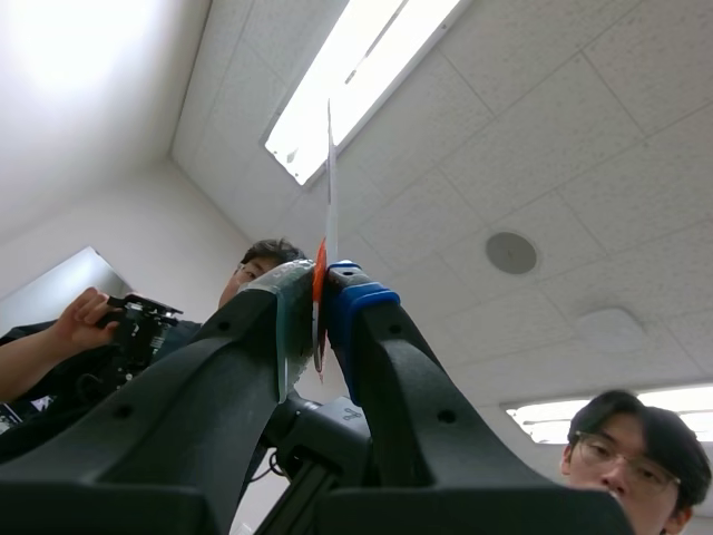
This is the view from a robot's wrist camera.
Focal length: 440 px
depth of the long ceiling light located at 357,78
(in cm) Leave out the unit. 147
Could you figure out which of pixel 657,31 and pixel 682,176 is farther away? pixel 682,176
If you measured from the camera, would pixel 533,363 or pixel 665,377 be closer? pixel 665,377
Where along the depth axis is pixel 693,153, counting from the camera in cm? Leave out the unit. 111
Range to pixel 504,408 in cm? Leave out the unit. 229
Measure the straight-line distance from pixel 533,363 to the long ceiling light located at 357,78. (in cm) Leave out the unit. 142
